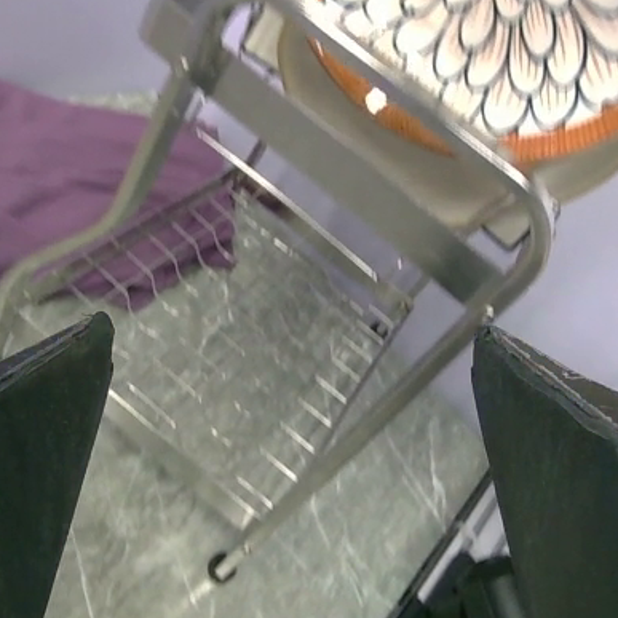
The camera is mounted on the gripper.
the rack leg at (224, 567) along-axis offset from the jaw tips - 4.6 cm
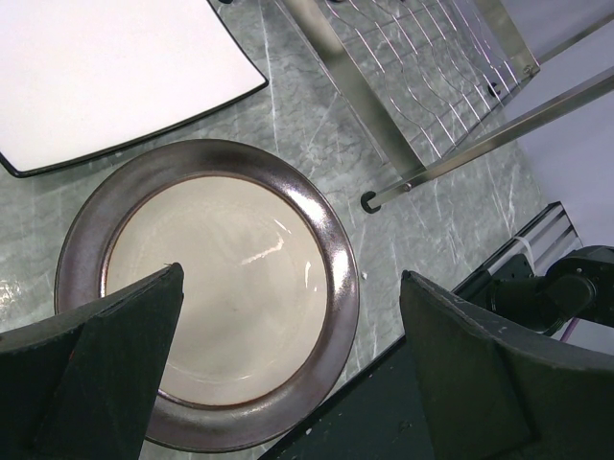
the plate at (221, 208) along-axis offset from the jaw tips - 12.3 cm
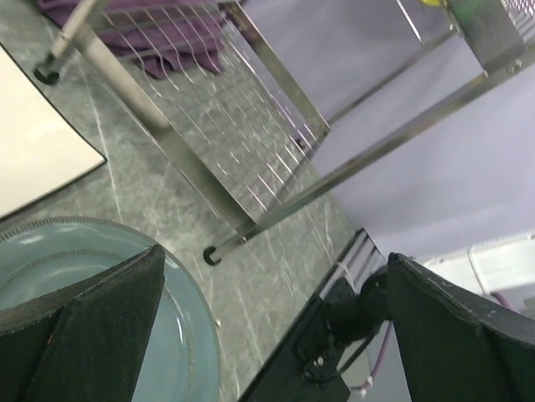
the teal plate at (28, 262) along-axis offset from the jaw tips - 6.6 cm
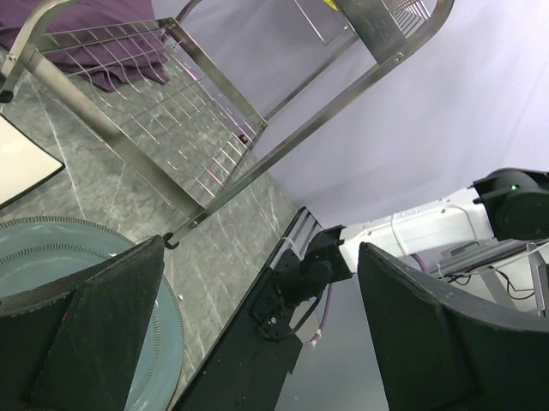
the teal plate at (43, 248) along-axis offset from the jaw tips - 8.1 cm
